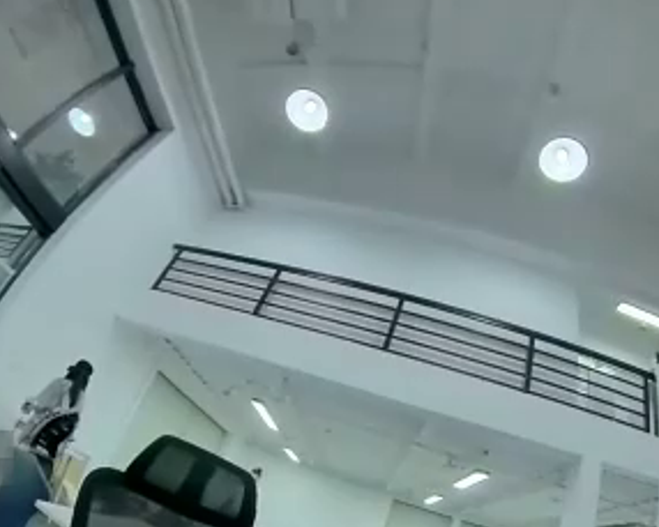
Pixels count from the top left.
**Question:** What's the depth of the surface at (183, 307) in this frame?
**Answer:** 13 ft

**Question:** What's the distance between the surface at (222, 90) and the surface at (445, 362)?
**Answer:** 15 ft

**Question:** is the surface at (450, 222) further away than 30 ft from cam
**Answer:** no

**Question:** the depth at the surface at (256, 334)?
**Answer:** 12 ft

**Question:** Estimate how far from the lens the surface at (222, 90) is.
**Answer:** 16 ft

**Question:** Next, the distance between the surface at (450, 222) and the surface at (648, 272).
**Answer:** 10 ft

